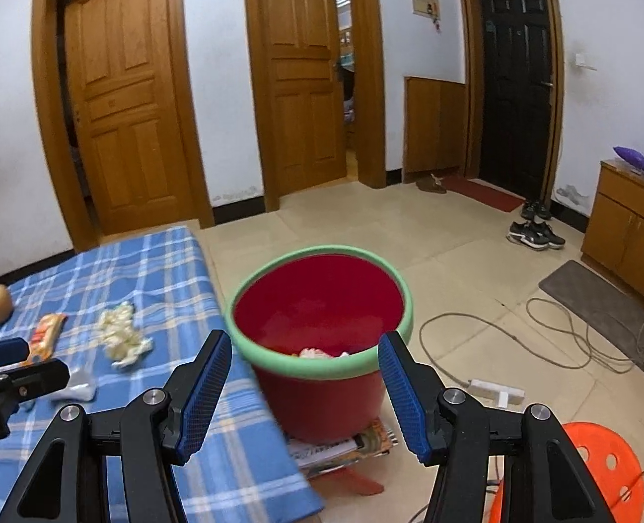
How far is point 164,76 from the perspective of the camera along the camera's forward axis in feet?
4.783

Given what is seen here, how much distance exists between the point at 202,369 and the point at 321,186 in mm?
2385

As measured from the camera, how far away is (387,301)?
0.434 metres

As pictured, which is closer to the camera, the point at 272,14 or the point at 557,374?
the point at 557,374

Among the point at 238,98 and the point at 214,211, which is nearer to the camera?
the point at 238,98

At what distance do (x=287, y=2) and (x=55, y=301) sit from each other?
7.469 feet

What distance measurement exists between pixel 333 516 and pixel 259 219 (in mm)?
1697

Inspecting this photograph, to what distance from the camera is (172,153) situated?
1.728 meters

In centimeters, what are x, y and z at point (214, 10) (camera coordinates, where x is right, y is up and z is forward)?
(-59.2, 143.2, 123.0)

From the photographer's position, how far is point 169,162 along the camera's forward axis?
1753mm

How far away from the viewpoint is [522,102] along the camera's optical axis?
6.081 feet

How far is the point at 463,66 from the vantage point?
2.090m

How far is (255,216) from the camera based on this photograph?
6.435ft

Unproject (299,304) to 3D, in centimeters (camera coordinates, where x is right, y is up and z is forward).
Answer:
(-3.8, -7.3, 50.9)

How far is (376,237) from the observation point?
1648 mm

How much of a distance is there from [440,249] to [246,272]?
98.1cm

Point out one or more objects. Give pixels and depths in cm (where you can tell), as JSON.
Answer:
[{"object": "power strip", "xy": [496, 391], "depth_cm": 72.5}, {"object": "cabinet", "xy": [637, 235]}]

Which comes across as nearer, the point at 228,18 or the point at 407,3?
the point at 228,18
